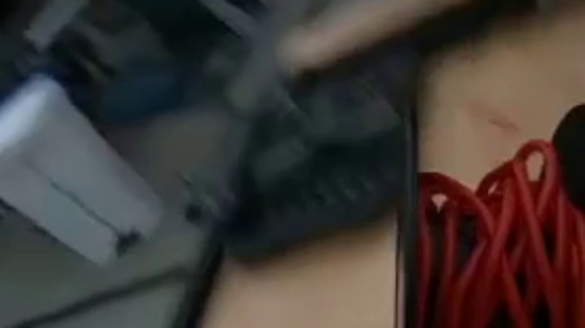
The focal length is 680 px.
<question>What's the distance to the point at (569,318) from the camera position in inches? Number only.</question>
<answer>4.4</answer>
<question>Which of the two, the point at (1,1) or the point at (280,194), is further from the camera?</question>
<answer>point at (1,1)</answer>
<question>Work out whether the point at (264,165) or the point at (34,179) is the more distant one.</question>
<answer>point at (34,179)</answer>
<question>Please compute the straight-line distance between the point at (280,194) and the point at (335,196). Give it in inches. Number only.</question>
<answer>2.6</answer>
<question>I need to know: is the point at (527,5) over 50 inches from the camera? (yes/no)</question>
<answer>No</answer>
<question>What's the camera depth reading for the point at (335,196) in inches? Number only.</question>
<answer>20.9</answer>
